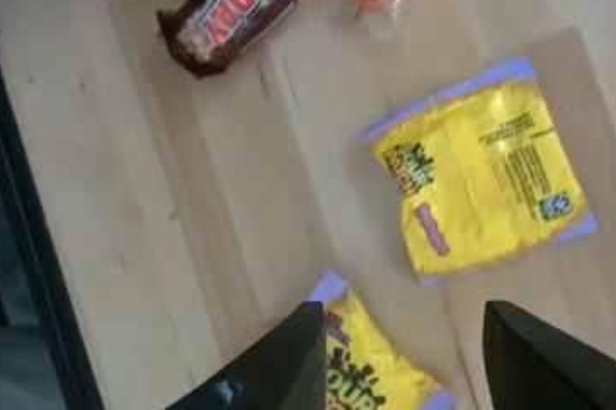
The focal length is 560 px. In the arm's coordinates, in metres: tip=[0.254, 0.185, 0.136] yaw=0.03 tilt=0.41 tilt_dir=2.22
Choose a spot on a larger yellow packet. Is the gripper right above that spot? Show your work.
Larger yellow packet: at (487, 170)
Where the gripper would land: (469, 272)
Gap right in the picture ≈ 0.007 m
Gap up in the picture ≈ 0.044 m
Picture right, in the arm's axes = (cos(yaw), sin(yaw)) = (cos(0.03), sin(0.03)) = (1.000, 0.030)
Picture up, in the arm's axes = (-sin(yaw), cos(yaw)) = (-0.030, 1.000)
Move = gap right · picture right + gap up · picture up = 0.007 · (1.000, 0.030) + 0.044 · (-0.030, 1.000) = (0.006, 0.044) m
Goal = tip + move = (0.254, 0.185) + (0.006, 0.044) = (0.260, 0.229) m
Length of the move = √(0.006² + 0.044²) = 0.044 m
Lined up (within 0.02 m)? 0.044 ≥ 0.02, so no
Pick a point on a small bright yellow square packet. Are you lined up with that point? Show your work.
Small bright yellow square packet: at (368, 392)
Where the gripper would land: (469, 272)
Gap right in the picture ≈ -0.041 m
Gap up in the picture ≈ -0.051 m
Picture right, in the arm's axes = (cos(yaw), sin(yaw)) = (cos(0.03), sin(0.03)) = (1.000, 0.030)
Picture up, in the arm's axes = (-sin(yaw), cos(yaw)) = (-0.030, 1.000)
Move = gap right · picture right + gap up · picture up = -0.041 · (1.000, 0.030) + (-0.051) · (-0.030, 1.000) = (-0.039, -0.052) m
Goal = tip + move = (0.254, 0.185) + (-0.039, -0.052) = (0.215, 0.133) m
Length of the move = √((-0.039)² + (-0.052)²) = 0.065 m
Lined up (within 0.02 m)? 0.065 ≥ 0.02, so no
